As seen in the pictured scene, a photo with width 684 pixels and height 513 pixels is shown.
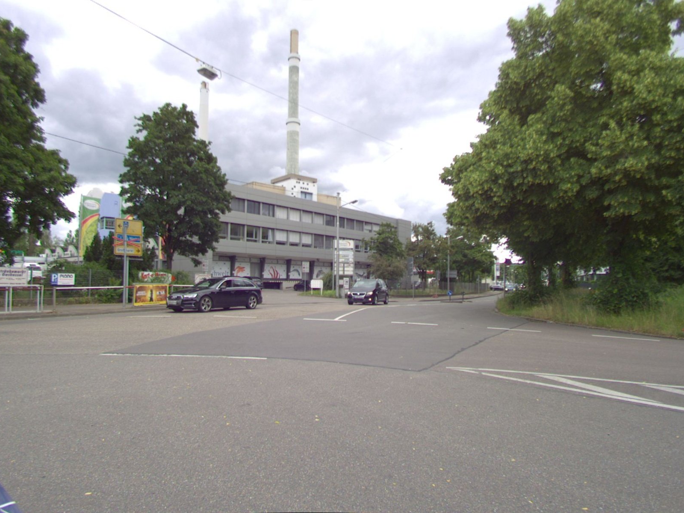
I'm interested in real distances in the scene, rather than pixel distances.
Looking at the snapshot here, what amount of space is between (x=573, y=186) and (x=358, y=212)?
182 ft

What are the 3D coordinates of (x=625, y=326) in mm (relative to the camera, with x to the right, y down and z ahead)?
(9276, 2251, 14824)

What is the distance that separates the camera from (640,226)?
16.9 metres

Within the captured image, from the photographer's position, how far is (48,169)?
18358 millimetres

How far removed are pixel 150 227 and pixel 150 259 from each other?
1.77m

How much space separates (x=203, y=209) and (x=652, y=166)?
2019 centimetres

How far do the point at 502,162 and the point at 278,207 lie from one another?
4288 cm

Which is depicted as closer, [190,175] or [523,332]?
[523,332]

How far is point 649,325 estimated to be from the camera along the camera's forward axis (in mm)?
14219

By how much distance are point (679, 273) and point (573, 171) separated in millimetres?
40507

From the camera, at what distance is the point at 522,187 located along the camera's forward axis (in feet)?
53.5

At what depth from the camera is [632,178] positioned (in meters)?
14.8

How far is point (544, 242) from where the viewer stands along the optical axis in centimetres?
2598

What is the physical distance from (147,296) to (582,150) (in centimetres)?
1802

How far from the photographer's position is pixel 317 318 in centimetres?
1522

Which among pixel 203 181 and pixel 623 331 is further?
pixel 203 181

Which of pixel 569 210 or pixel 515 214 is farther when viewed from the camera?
pixel 515 214

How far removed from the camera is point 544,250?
2580 centimetres

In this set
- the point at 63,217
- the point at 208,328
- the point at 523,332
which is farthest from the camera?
the point at 63,217

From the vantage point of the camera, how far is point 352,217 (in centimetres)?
6902

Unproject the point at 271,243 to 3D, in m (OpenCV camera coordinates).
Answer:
(-9.40, -1.72, 56.12)

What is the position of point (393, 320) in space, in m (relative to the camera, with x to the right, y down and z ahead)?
(1.84, 2.24, 15.57)

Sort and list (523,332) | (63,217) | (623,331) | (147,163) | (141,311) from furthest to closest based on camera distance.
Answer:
(147,163) → (63,217) → (141,311) → (623,331) → (523,332)
